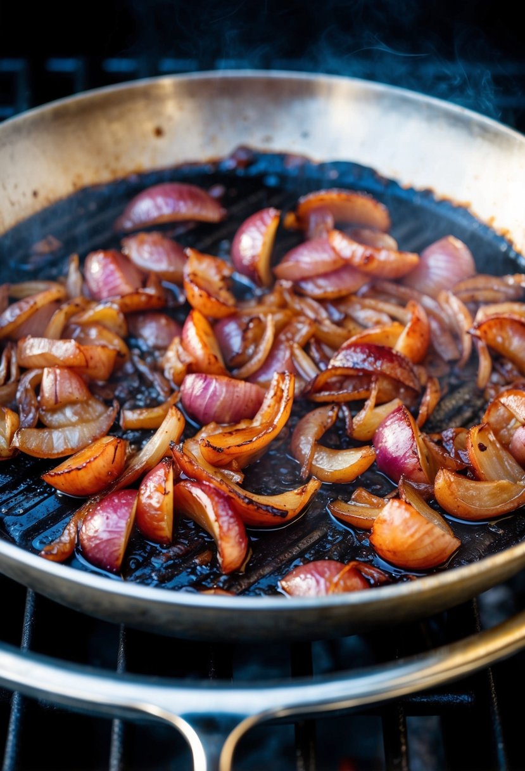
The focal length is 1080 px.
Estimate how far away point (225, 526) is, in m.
0.459
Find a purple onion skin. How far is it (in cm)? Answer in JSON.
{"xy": [220, 398], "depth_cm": 51.8}
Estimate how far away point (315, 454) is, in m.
0.508
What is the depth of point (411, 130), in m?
0.674
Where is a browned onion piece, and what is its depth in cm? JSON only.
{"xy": [170, 207], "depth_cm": 63.1}
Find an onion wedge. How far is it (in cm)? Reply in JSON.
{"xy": [252, 500], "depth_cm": 46.7}
